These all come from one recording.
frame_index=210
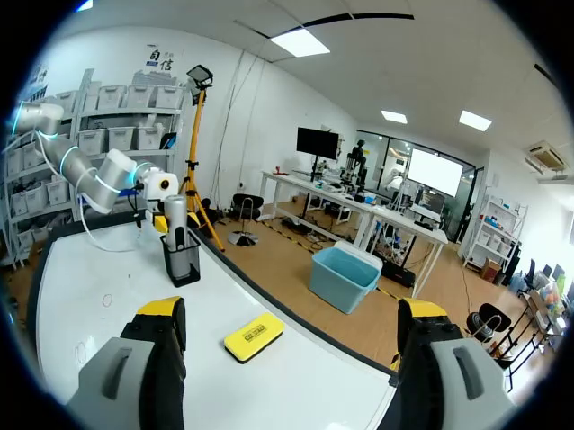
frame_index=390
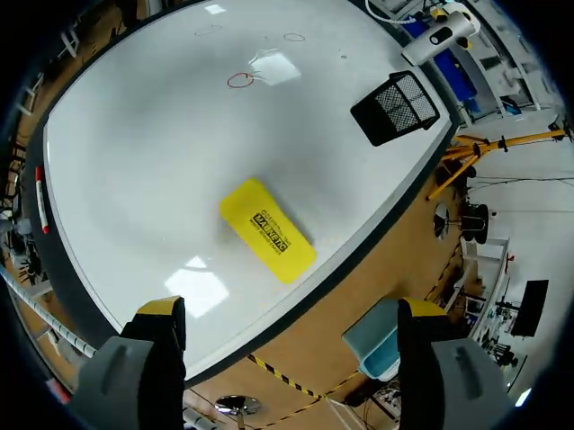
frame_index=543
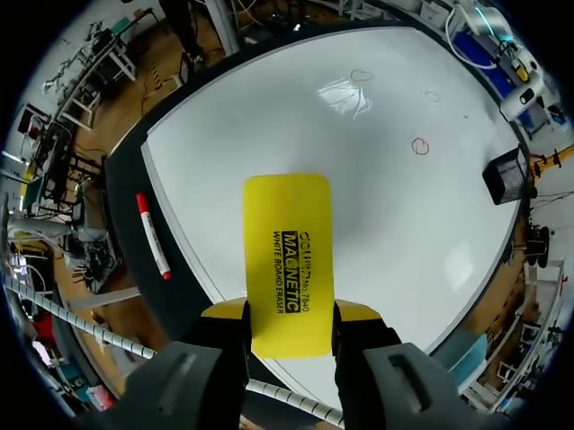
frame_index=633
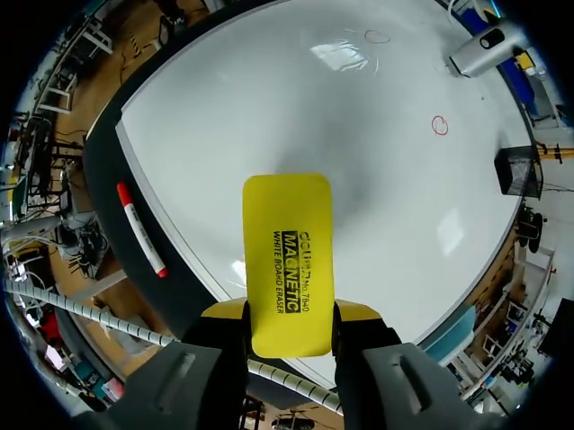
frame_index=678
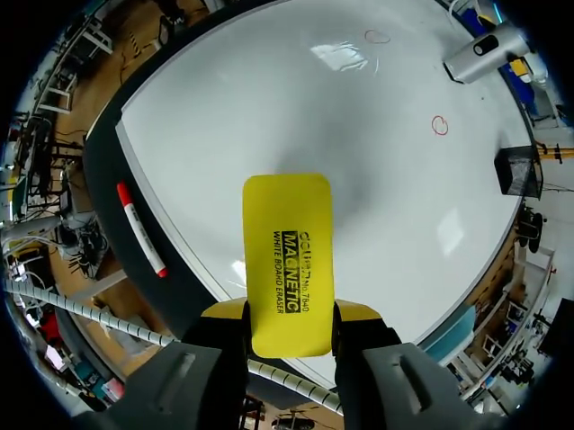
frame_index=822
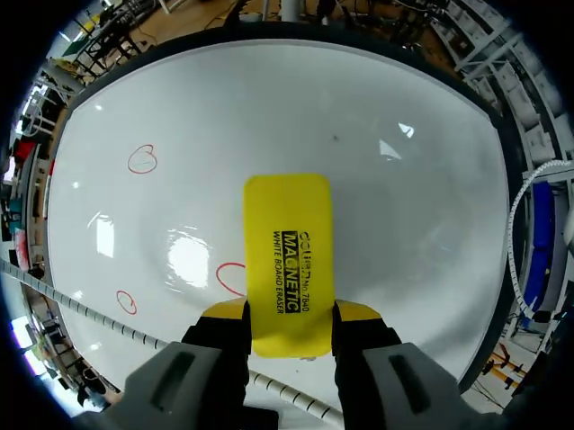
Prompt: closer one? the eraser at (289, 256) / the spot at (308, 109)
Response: The eraser at (289, 256)

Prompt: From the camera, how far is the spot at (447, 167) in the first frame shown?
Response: 1.38 metres

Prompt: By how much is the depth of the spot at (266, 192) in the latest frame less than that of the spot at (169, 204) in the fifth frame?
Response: 0.10 metres

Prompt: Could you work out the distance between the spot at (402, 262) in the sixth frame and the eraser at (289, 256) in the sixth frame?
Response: 0.11 metres

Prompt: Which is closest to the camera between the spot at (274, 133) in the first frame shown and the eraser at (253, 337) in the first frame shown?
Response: The eraser at (253, 337) in the first frame shown

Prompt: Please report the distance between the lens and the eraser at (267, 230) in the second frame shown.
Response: 0.18 metres

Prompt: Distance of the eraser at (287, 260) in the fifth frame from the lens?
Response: 0.09 metres

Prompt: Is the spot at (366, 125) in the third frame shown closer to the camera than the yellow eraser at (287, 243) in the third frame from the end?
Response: No

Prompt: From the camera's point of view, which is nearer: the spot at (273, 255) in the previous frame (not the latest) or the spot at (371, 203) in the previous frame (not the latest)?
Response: The spot at (273, 255) in the previous frame (not the latest)

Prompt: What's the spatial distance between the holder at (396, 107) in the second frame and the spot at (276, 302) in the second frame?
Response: 0.28 metres

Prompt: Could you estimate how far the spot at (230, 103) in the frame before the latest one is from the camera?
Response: 0.18 metres

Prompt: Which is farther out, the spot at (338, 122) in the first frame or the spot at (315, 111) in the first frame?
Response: The spot at (338, 122) in the first frame

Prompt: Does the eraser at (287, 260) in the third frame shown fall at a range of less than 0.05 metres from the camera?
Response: No

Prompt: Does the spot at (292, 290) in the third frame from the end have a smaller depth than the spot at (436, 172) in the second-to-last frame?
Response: Yes

